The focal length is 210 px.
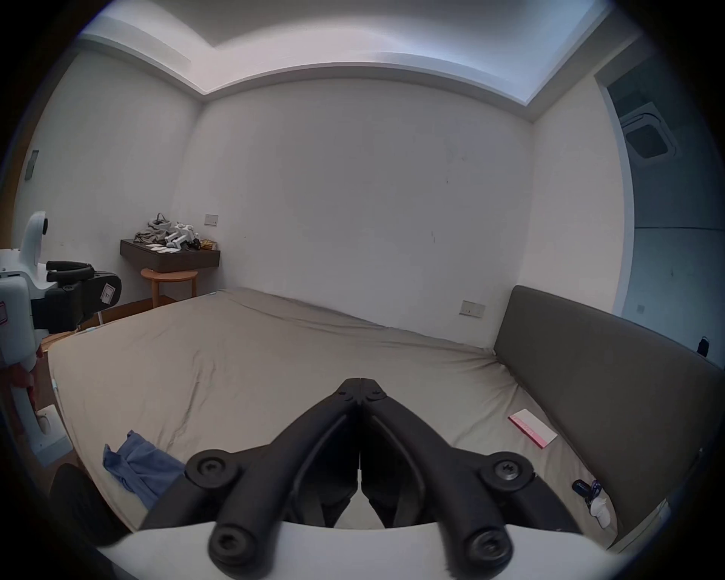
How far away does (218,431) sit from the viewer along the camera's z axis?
0.38 metres

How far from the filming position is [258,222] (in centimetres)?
146.4

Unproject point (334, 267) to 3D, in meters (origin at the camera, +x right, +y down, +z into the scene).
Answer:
(-0.191, -0.152, 1.434)

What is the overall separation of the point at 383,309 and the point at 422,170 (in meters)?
0.98

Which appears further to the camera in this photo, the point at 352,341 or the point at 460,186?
the point at 460,186

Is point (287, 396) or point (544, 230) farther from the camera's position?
point (544, 230)

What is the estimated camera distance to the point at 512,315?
1169mm

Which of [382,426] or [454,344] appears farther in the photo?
[454,344]

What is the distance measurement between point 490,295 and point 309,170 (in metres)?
1.54

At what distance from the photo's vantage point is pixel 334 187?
134.6 centimetres

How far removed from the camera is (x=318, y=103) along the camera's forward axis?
124.1 centimetres

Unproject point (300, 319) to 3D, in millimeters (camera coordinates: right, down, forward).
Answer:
(-367, 171, 1228)

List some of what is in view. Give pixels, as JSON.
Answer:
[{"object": "grey padded headboard", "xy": [597, 377]}]

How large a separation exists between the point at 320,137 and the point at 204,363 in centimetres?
156.9

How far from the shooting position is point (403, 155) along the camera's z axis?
4.084 ft

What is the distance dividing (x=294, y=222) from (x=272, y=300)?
0.57 meters

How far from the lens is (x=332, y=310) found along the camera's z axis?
1475mm

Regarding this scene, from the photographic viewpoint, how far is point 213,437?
35.5 cm
